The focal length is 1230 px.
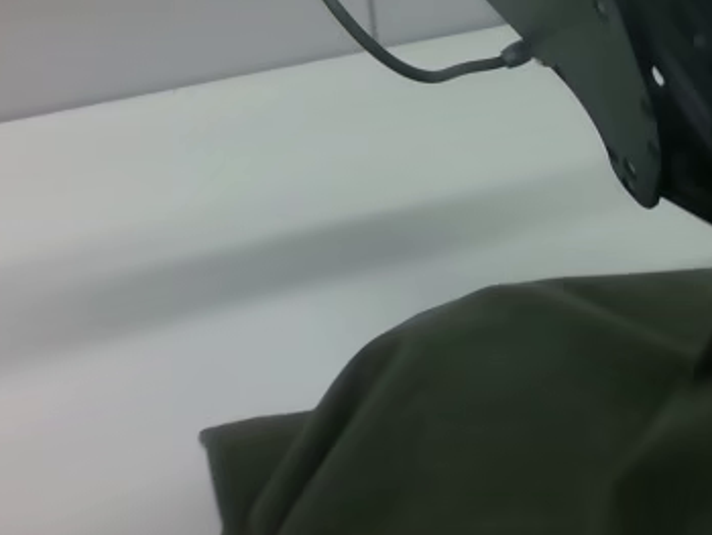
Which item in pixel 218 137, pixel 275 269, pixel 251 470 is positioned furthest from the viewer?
pixel 218 137

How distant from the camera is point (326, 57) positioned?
36.72 inches

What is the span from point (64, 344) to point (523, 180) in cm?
25.2

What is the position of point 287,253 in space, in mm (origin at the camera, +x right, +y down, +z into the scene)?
(-33, -7, 607)

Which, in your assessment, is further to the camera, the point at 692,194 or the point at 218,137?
the point at 218,137

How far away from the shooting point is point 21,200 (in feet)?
2.371

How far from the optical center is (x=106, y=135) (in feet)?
2.668

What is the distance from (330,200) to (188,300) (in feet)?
0.402

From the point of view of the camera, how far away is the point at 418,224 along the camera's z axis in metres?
0.617

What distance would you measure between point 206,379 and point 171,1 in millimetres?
444

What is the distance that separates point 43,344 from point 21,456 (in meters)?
0.091

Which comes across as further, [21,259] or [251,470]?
[21,259]

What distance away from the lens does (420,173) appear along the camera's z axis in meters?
0.684

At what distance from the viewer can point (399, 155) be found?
71.6cm

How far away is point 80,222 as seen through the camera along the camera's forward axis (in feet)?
2.226

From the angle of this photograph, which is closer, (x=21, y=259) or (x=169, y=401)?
(x=169, y=401)

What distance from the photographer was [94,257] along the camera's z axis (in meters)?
0.635

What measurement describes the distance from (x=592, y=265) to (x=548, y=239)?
1.47 inches

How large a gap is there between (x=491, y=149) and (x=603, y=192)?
0.332 ft

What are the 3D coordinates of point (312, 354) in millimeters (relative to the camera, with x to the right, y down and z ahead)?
(-18, 36, 510)

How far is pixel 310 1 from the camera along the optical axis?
2.984 feet

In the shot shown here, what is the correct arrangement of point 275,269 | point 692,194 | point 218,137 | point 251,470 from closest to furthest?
point 692,194
point 251,470
point 275,269
point 218,137

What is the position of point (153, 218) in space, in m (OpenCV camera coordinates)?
(-0.108, -0.027, 0.672)
